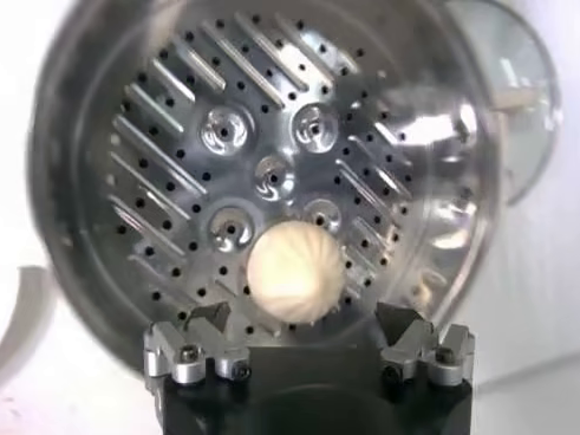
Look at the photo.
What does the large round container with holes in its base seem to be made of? It seems to be made of shiny metal, such as stainless steel.
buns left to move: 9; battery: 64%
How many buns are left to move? 9 buns
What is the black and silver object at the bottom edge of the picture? A robot gripper
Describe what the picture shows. A gripper is held over a round metal steamer with a perforated base, and a single pale bun sits inside it.
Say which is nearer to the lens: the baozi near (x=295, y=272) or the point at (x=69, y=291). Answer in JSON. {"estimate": "point at (x=69, y=291)"}
